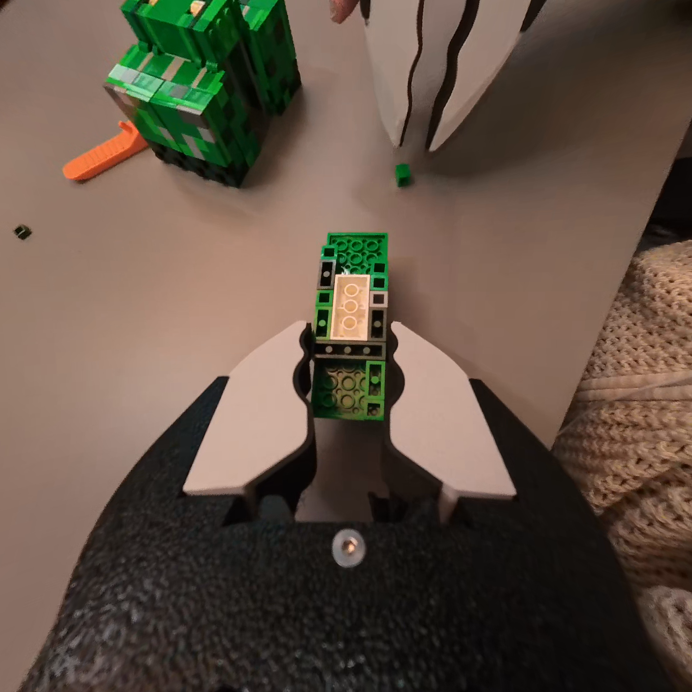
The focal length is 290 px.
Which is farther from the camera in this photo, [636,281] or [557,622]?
[636,281]

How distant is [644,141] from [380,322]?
21.9 cm

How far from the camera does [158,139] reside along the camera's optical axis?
0.185m

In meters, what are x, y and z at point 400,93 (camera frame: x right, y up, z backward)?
(0.027, 0.126, -0.145)

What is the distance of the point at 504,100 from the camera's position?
0.655ft

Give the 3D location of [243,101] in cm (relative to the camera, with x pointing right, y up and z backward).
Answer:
(-7.5, 17.9, -21.2)

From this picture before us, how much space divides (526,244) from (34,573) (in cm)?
32.4

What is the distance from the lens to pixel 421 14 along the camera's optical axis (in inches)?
4.84

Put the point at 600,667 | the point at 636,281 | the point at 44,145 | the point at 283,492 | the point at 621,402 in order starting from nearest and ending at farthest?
the point at 600,667
the point at 283,492
the point at 621,402
the point at 636,281
the point at 44,145

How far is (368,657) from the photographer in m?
0.039

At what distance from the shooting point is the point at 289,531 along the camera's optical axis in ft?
0.169

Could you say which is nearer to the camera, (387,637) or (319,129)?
(387,637)

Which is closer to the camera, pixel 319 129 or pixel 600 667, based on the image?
pixel 600 667

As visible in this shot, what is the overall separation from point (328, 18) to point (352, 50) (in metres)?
0.041

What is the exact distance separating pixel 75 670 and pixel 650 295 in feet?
0.925

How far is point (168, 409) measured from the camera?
0.166m

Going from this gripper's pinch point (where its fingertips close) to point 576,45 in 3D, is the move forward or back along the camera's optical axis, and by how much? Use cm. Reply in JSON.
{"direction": "forward", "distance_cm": 6.2}

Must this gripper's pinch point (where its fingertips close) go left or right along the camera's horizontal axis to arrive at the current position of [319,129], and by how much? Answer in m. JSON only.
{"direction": "left", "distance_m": 0.020}

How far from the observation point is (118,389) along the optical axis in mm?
171

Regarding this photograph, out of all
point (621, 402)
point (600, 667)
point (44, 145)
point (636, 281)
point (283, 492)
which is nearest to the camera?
point (600, 667)

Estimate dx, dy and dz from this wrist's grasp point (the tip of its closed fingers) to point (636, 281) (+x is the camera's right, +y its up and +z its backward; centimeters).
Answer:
(19.7, 3.5, -5.4)

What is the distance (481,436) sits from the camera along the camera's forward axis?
7.4 centimetres

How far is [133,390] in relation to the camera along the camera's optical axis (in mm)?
170

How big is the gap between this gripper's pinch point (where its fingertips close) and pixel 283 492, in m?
0.088

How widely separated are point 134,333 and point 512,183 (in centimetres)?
25.5

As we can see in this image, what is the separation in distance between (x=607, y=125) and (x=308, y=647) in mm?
296

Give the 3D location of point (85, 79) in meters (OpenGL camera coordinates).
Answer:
(-0.207, 0.212, -0.231)
